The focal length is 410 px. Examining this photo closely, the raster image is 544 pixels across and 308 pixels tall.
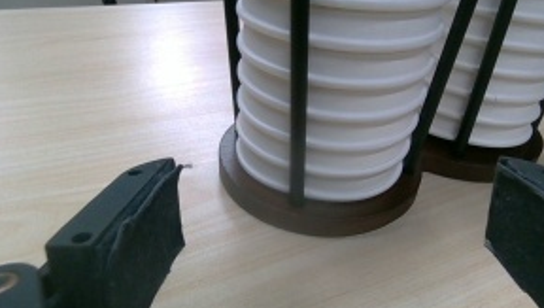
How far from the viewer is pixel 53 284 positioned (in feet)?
0.23

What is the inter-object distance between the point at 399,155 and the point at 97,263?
14.8 cm

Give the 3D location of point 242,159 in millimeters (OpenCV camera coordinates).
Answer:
(-14, 3, 200)

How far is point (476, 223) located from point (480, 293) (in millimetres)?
45

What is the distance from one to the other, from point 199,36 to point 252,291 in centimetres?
29.9

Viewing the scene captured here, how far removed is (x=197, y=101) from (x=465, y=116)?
0.17 meters

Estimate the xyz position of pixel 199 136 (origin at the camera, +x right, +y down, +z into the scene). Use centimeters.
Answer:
(-4.3, -1.0, 24.6)

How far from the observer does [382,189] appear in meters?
0.19

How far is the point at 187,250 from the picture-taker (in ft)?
0.56

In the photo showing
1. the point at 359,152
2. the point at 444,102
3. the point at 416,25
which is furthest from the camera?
the point at 444,102

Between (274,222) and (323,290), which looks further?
(274,222)

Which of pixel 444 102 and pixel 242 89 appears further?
pixel 444 102

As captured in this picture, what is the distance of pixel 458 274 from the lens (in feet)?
0.55

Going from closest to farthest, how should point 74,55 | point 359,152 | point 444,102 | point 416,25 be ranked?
point 416,25, point 359,152, point 444,102, point 74,55

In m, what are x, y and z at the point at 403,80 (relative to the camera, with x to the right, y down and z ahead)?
(0.051, -0.029, 0.157)

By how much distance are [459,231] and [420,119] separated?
5.6 centimetres

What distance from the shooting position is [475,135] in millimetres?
218

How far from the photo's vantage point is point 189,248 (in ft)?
0.57

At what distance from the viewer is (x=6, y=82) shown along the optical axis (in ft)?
0.96

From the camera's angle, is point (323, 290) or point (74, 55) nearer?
point (323, 290)

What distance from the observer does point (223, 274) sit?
0.16 meters

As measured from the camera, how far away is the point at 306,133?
0.548 feet

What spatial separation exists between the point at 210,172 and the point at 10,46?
0.25 metres
